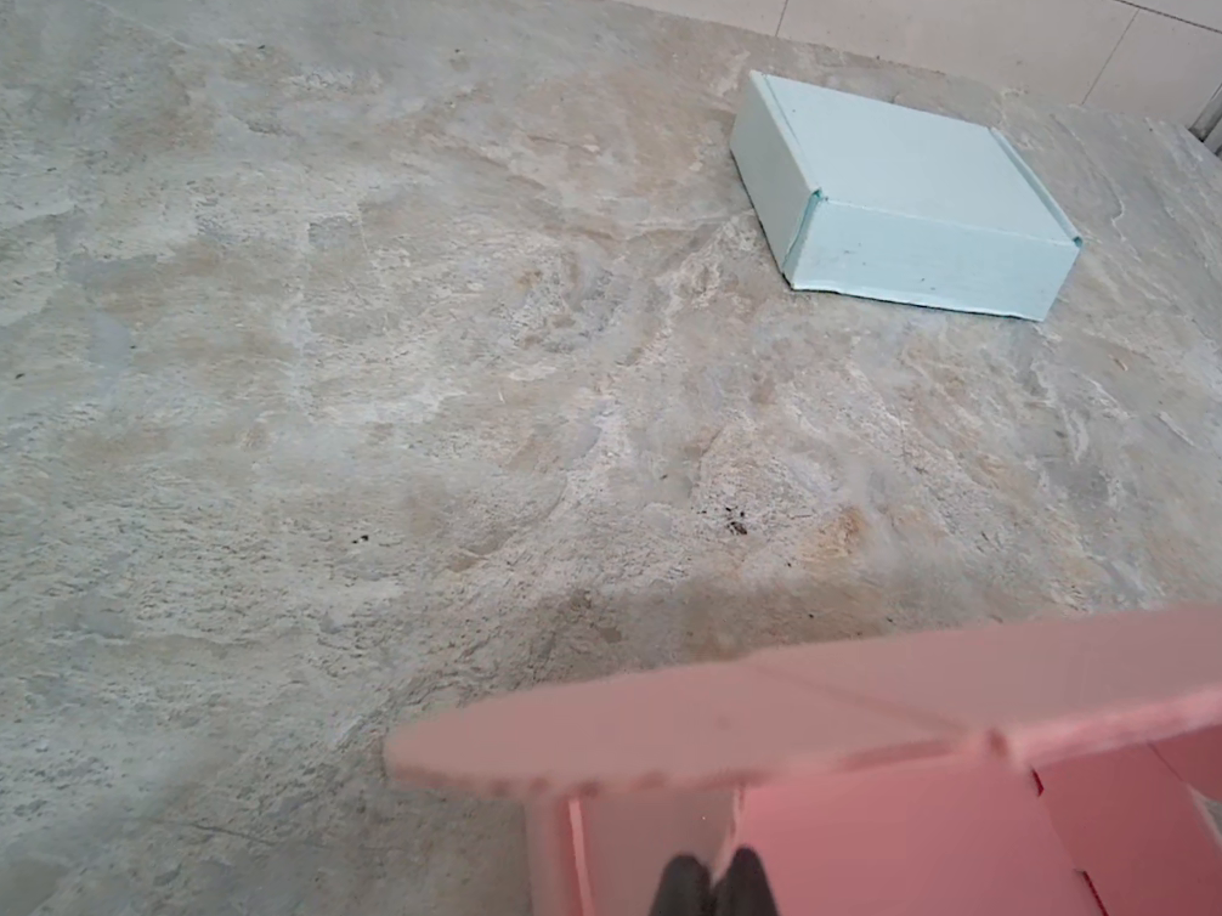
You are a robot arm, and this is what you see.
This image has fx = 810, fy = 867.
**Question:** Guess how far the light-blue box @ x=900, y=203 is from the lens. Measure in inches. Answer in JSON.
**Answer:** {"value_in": 14.5}

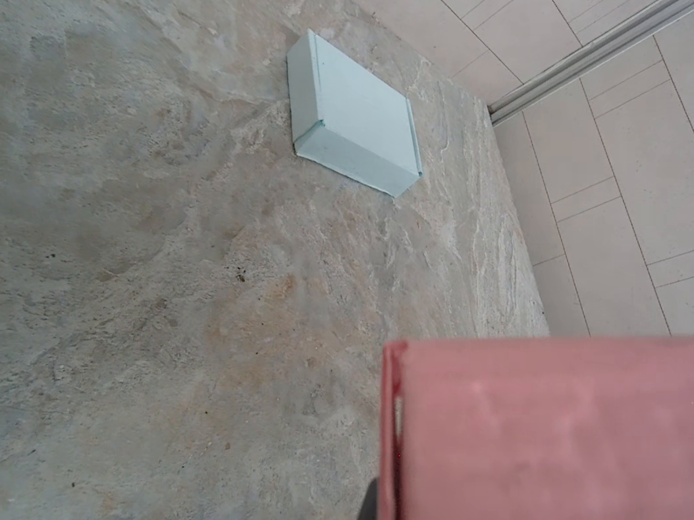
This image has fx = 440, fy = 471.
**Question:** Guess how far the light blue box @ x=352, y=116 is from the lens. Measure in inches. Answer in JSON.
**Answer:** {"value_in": 17.2}

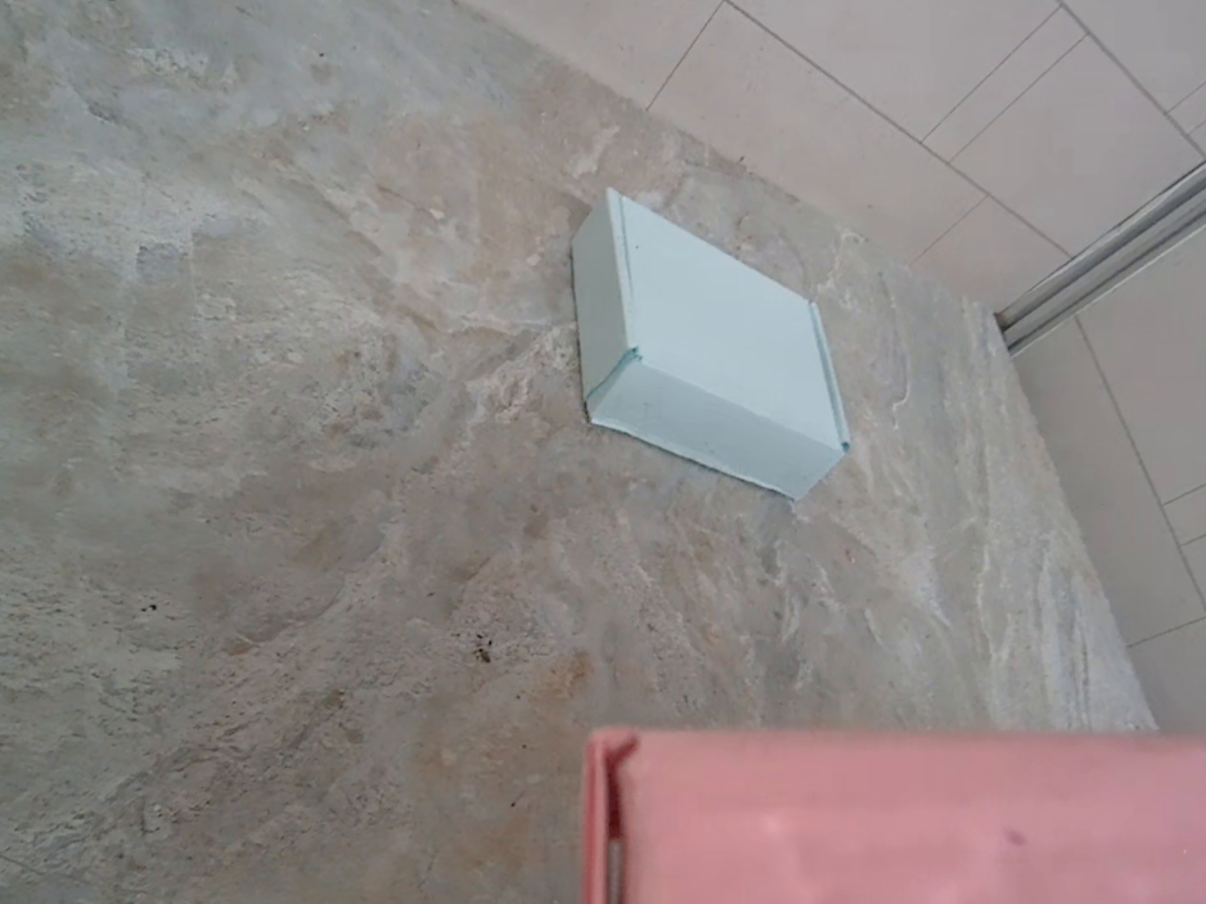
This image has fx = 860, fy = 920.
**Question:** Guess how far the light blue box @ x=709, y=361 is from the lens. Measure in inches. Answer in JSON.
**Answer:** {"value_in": 17.0}

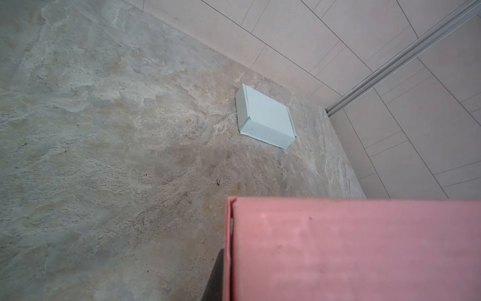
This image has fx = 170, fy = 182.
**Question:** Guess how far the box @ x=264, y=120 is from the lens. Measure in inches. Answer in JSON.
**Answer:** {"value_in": 15.2}

